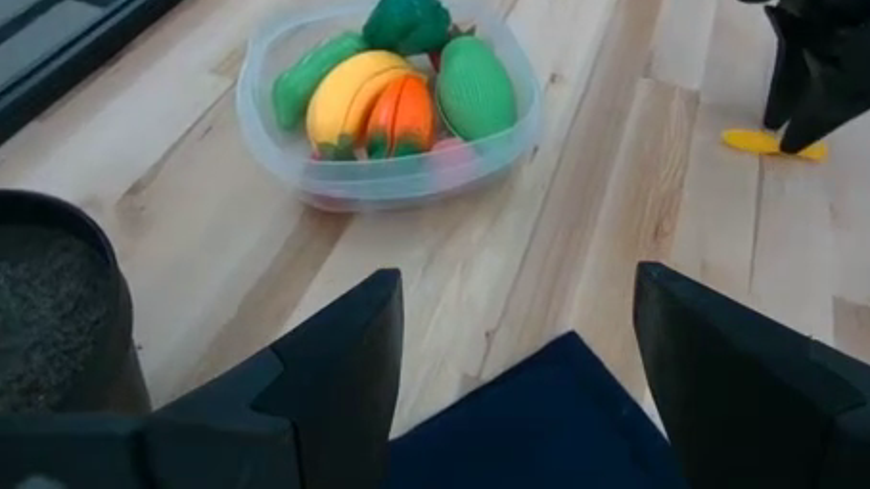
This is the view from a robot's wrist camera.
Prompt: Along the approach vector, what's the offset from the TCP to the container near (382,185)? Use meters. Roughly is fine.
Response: Around 0.20 m.

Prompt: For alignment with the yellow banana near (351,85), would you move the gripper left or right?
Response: Left.

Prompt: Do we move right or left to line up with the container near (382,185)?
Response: Left.

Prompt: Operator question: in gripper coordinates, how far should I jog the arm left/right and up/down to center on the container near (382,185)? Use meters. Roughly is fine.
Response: 0.05 m to the left, 0.05 m down.

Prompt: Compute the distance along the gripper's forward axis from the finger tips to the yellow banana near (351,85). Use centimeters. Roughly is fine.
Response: Around 28 cm.

